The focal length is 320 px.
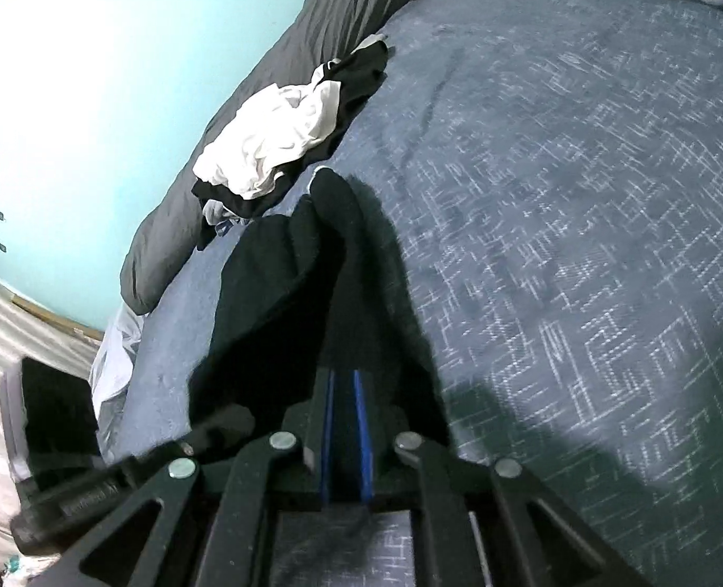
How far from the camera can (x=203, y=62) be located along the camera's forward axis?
79.8cm

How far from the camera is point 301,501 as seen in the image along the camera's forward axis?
64 millimetres

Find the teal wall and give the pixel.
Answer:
[94,65]

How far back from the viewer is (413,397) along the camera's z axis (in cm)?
15.4

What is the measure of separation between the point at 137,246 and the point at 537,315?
4.406 ft

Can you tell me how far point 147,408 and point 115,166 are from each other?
1.02 meters

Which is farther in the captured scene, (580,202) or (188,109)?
(188,109)

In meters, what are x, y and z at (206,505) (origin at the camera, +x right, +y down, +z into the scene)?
(-0.036, 0.051, 0.058)

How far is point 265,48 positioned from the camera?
0.81 meters

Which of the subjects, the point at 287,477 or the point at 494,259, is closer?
the point at 287,477

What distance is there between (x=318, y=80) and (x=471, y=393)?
2.155 feet

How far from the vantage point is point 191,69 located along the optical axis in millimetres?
804

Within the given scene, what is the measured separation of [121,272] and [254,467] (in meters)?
1.43

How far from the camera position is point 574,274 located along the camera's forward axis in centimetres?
12.4

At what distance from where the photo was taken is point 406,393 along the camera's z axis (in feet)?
0.51

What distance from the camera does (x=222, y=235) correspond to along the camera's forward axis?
2.337 feet

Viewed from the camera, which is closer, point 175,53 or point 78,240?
point 175,53

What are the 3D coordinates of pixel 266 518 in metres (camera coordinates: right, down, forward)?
(-0.019, 0.046, 0.052)
